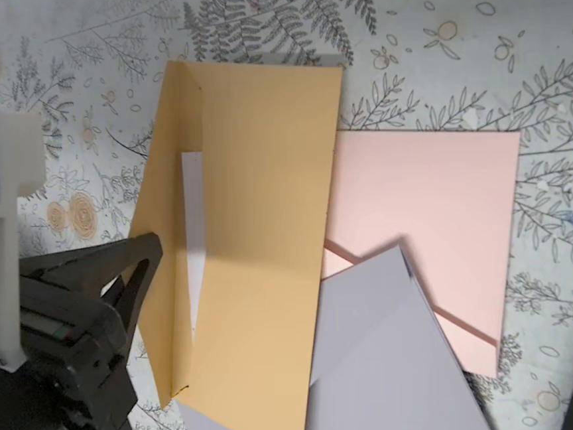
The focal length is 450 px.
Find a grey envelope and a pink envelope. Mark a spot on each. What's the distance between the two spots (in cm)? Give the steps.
Grey envelope: pixel (390, 397), depth ~ 24.8 cm
Pink envelope: pixel (422, 188), depth ~ 22.6 cm
Gap in the image plane ~ 10.8 cm
Depth gap = 24.8 - 22.6 = 2.2 cm
Straight-line distance = sqrt(gap in the image plane**2 + depth gap**2) = sqrt(10.8**2 + 2.2**2) = 11.0 cm
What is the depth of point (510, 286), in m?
0.21
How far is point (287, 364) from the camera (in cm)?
27.8
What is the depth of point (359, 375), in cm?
25.6
